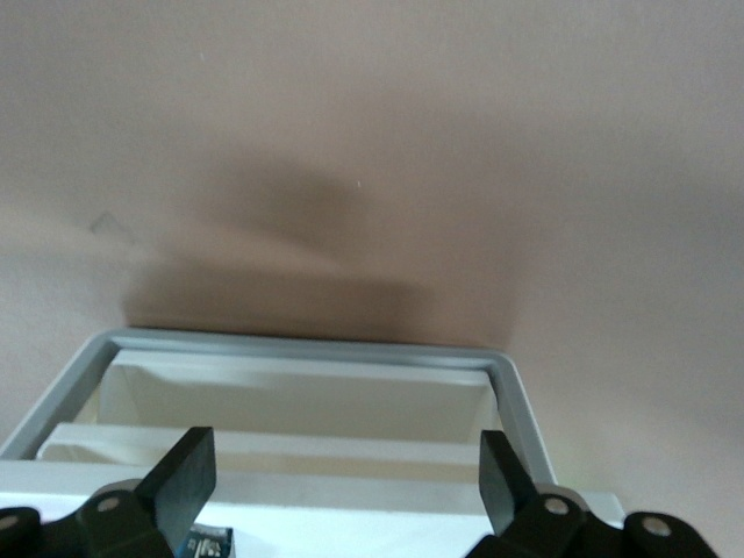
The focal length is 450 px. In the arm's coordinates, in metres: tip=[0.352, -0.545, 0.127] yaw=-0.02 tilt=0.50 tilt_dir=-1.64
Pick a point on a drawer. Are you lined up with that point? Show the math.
Drawer: pixel (350, 524)
Going straight down, the gripper lands at: (362, 264)
Error right in the picture ≈ -0.001 m
Error up in the picture ≈ -0.043 m
Picture right, in the arm's axes = (cos(yaw), sin(yaw)) = (cos(-0.02), sin(-0.02)) = (1.000, -0.020)
Picture up, in the arm's axes = (-sin(yaw), cos(yaw)) = (0.020, 1.000)
Move = error right · picture right + error up · picture up = -0.001 · (1.000, -0.020) + (-0.043) · (0.020, 1.000) = (-0.002, -0.043) m
Target = tip + move = (0.352, -0.545) + (-0.002, -0.043) = (0.350, -0.588) m
Distance to move = √((-0.002)² + (-0.043)²) = 0.043 m
Lined up (within 0.02 m)? 0.043 ≥ 0.02, so no
